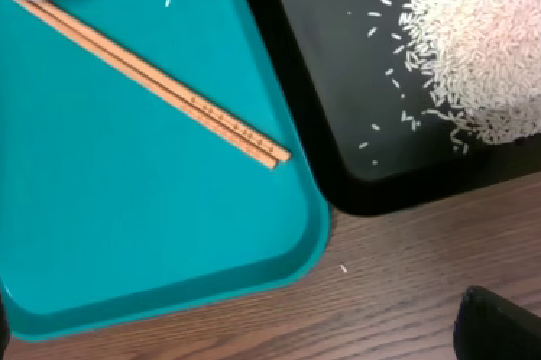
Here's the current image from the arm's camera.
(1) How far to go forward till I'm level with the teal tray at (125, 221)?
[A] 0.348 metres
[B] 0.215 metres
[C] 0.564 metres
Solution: B
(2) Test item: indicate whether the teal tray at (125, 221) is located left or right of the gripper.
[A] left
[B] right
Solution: A
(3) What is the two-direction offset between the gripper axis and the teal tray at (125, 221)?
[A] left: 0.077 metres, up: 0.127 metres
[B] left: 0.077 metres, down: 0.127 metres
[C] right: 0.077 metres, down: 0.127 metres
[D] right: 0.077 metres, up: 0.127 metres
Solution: B
